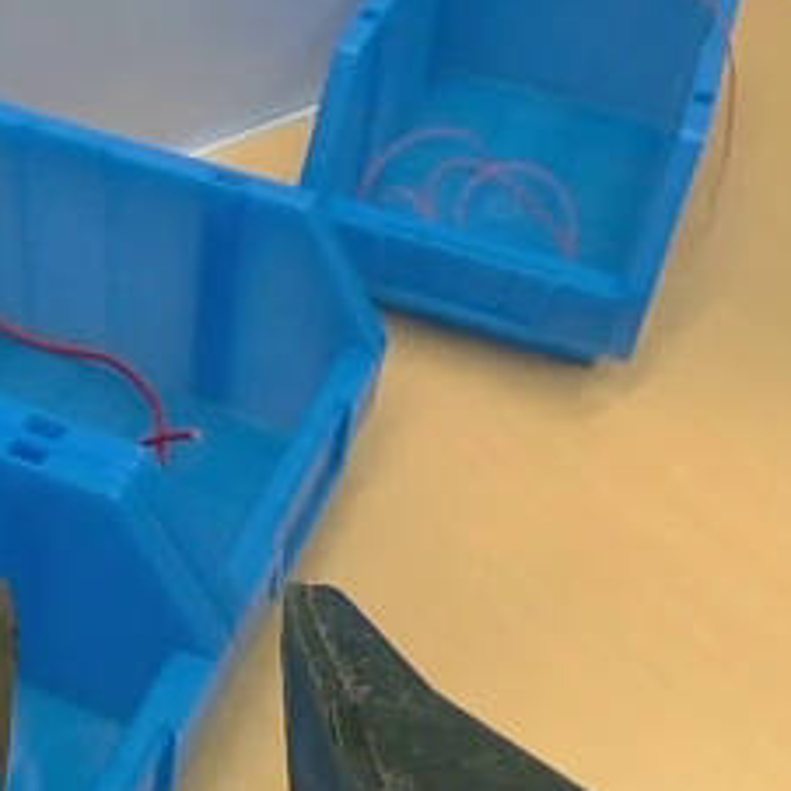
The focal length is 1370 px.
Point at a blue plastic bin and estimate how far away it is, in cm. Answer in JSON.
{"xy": [519, 103], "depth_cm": 73.2}
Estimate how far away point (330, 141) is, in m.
0.567
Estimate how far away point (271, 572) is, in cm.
45.9
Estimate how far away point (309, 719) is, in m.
0.112
